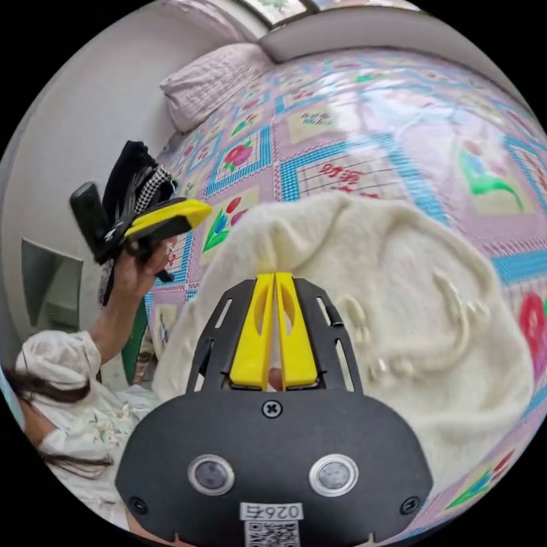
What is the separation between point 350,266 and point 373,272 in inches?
1.01

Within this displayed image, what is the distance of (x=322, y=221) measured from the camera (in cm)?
19.1

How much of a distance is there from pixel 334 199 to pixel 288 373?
20.0 cm

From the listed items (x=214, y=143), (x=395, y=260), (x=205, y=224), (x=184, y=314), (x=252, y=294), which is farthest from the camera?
(x=214, y=143)

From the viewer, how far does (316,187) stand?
0.255 metres

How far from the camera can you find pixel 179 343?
292 millimetres

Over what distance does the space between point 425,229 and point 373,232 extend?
0.225ft

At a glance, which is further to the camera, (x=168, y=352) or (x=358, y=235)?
(x=168, y=352)

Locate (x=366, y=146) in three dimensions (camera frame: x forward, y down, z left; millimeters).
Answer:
(230, -228, -163)

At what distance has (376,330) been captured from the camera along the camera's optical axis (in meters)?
0.139

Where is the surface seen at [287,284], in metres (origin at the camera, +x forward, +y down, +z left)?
(0.107, 0.007, -0.009)

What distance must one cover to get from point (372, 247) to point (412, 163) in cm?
17.8

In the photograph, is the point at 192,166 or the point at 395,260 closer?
the point at 395,260

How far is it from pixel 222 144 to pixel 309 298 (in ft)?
2.349

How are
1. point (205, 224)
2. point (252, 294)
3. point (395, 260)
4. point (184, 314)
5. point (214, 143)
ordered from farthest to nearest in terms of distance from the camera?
point (214, 143) → point (205, 224) → point (184, 314) → point (395, 260) → point (252, 294)

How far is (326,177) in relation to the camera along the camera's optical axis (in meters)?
0.251

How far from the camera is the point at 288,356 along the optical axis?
6.6cm

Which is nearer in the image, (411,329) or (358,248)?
(411,329)

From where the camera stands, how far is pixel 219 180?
1.446ft

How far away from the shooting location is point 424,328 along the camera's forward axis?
11.8 cm

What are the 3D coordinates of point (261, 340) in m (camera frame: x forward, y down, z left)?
(0.074, 0.030, 0.006)

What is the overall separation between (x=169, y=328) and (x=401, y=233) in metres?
0.508

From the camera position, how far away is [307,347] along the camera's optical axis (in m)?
0.070
